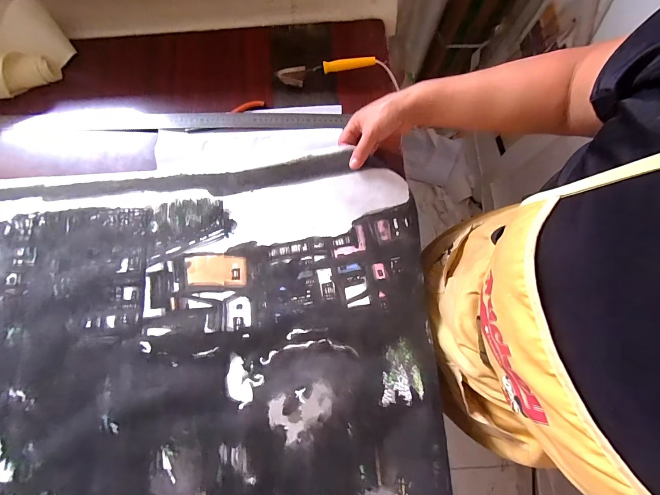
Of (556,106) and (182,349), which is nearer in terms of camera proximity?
(556,106)

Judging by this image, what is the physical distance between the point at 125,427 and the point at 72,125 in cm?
53.9

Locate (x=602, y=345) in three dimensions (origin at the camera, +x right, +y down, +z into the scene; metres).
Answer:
(0.170, 0.061, 0.190)

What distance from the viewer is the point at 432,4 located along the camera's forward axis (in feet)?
3.49

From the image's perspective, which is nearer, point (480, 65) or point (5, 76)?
point (5, 76)

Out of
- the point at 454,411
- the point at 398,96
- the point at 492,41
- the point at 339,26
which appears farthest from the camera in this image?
the point at 492,41

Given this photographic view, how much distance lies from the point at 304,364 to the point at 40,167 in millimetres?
589

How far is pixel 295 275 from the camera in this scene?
0.51 metres

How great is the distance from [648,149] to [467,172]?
3.985 ft

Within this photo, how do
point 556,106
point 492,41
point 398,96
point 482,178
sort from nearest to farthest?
point 556,106 → point 398,96 → point 492,41 → point 482,178

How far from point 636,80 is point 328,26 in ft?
1.95

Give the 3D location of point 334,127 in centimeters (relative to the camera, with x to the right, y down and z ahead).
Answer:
(0.8, -21.8, 55.4)

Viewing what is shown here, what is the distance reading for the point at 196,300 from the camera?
0.50 meters

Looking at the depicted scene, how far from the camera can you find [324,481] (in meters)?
0.44

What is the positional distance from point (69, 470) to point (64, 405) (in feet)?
0.30

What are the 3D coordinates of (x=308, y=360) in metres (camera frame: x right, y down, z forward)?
(-0.034, 0.177, 0.476)

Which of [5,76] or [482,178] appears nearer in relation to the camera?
[5,76]

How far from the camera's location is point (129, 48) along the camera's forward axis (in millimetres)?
631

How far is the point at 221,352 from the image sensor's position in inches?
19.07

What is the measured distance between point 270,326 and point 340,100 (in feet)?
1.42

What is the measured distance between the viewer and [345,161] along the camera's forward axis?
48.0 cm

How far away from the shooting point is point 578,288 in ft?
0.65

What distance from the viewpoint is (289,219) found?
0.53 m
